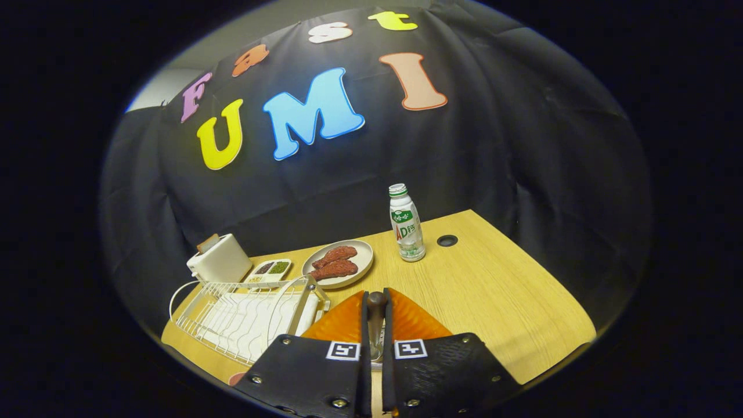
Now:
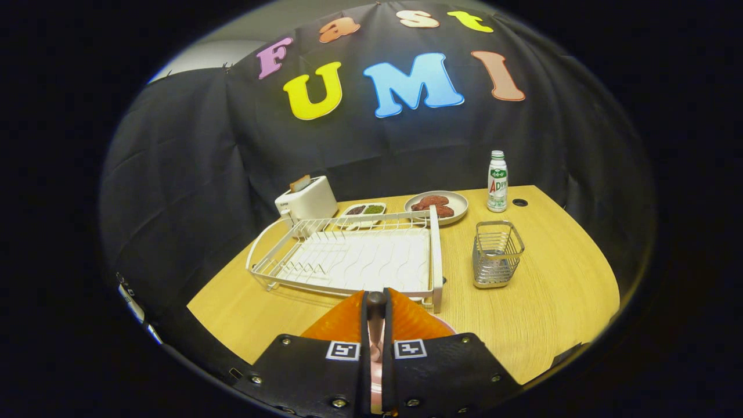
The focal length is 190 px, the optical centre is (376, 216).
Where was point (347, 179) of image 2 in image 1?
[262, 232]
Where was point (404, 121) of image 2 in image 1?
[303, 160]
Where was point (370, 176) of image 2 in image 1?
[278, 226]
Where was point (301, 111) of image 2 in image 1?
[211, 160]
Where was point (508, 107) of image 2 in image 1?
[425, 117]
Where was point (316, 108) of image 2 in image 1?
[221, 156]
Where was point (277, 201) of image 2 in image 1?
[188, 263]
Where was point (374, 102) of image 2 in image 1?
[272, 142]
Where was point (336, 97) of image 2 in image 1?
[238, 142]
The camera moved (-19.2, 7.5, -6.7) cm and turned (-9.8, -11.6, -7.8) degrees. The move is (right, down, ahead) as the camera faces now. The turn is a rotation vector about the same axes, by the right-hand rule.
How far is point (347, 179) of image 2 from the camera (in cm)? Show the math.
Match in image 1: (262, 232)
Lens distortion: too large to triangulate
Depth ≈ 77.4 cm
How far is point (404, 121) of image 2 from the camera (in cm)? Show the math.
Match in image 1: (303, 160)
Lens distortion: too large to triangulate
Depth ≈ 59.7 cm
